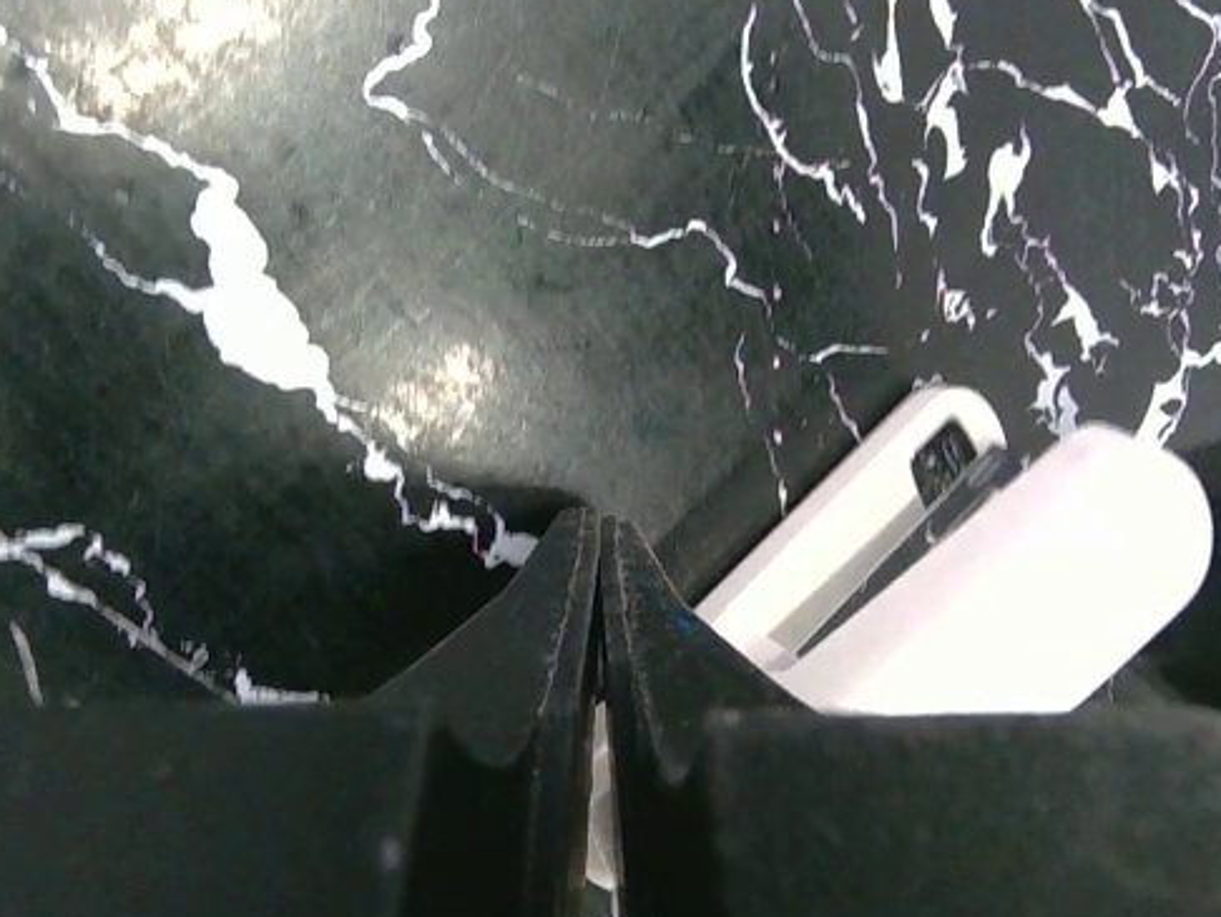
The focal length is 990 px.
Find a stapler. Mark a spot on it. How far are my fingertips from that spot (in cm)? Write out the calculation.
Where the fingertips would meet: pixel (597, 537), depth: about 14.9 cm
Stapler: pixel (1006, 589), depth: about 13.7 cm
Ahead = object depth - fingertip depth = 13.7 - 14.9 = -1.2 cm
Right of the fingertips: about 5.7 cm
Down from the fingertips: about 0.6 cm
Straight-line distance = sqrt(ahead^2 + right^2 + down^2) = sqrt((-1.2)^2 + 5.7^2 + 0.6^2) = 5.9 cm
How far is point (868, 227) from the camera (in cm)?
17.0
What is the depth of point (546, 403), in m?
0.15
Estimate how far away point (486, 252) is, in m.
0.14
